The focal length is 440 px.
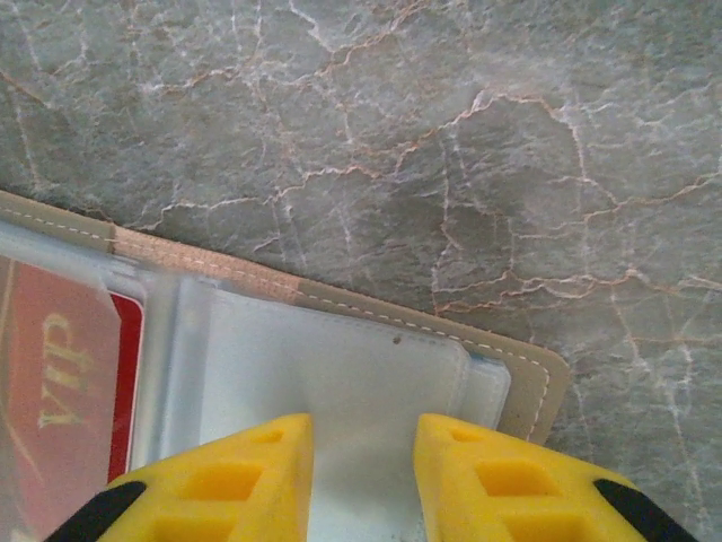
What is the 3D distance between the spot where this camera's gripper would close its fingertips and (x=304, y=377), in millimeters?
18

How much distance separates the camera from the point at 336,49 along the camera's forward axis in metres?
0.09

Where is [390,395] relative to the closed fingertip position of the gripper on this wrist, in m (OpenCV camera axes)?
(0.005, -0.007, 0.003)

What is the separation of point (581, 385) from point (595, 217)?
0.113 ft

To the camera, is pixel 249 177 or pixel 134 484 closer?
pixel 134 484

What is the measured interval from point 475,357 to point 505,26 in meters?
0.06

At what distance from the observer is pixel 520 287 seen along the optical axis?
0.09 m

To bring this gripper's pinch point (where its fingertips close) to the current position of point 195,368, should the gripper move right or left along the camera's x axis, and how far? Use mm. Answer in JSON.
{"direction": "left", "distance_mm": 40}

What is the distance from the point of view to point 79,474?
11.2 cm

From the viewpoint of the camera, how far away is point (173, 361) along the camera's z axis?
103 mm

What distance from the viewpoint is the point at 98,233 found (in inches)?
4.10

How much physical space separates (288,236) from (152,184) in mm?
34

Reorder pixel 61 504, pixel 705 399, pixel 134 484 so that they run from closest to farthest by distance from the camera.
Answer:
1. pixel 134 484
2. pixel 705 399
3. pixel 61 504

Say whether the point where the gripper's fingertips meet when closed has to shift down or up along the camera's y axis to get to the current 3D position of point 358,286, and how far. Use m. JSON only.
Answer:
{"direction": "up", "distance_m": 0.031}

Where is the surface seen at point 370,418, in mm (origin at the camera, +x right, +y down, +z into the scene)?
(1, 34, 98)

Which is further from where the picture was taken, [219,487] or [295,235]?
[295,235]

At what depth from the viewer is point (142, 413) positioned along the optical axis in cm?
10.5

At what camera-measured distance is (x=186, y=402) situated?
10.4 centimetres

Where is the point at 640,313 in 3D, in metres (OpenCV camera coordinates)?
(0.054, 0.009, 0.085)

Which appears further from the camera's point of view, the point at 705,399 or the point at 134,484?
the point at 705,399

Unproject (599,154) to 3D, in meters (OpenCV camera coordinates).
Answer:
(0.044, -0.021, 0.081)

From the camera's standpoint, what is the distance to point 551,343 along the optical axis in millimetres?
89

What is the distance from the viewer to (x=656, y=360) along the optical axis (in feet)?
0.28

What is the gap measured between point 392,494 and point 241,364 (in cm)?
4.5

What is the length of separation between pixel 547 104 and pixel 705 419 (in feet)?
0.23

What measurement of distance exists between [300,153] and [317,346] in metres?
0.04

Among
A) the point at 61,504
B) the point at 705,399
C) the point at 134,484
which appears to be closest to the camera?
the point at 134,484
